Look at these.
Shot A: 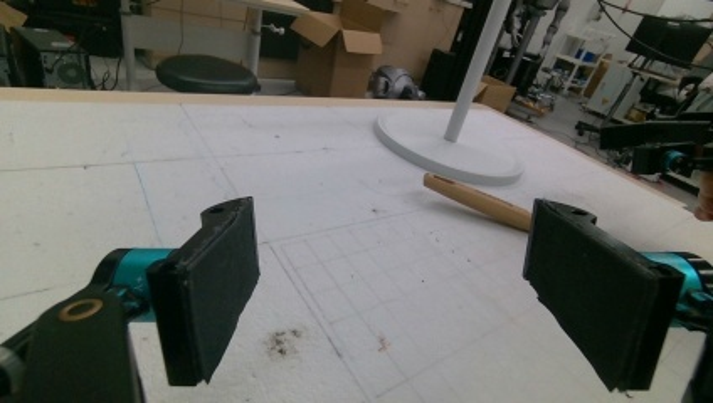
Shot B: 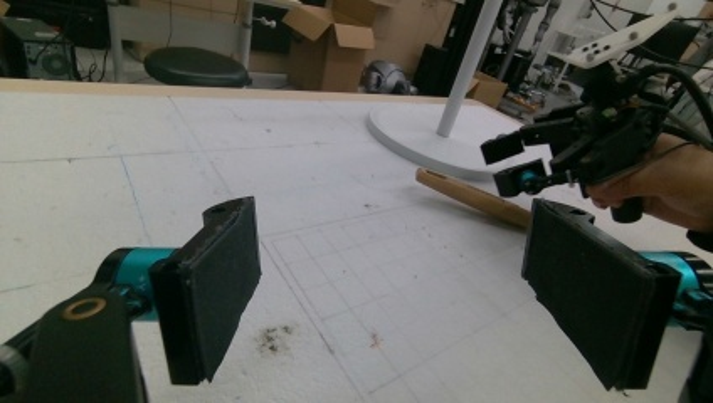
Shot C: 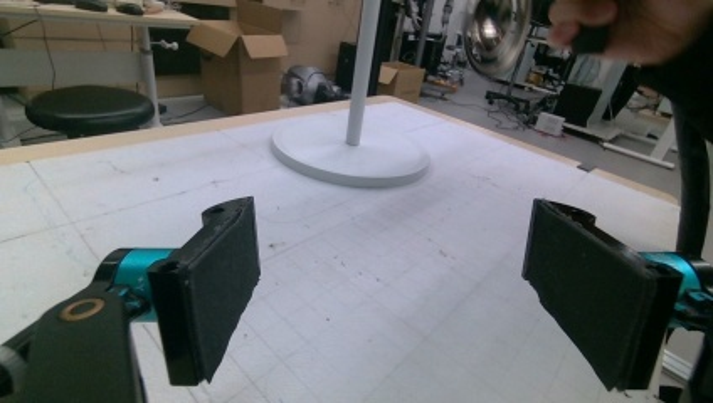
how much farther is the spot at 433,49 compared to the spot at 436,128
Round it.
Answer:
10 feet
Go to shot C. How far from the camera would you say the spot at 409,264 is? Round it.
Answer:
1 foot
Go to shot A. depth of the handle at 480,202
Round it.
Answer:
1 foot
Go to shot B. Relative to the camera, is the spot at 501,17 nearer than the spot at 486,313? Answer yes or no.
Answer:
no
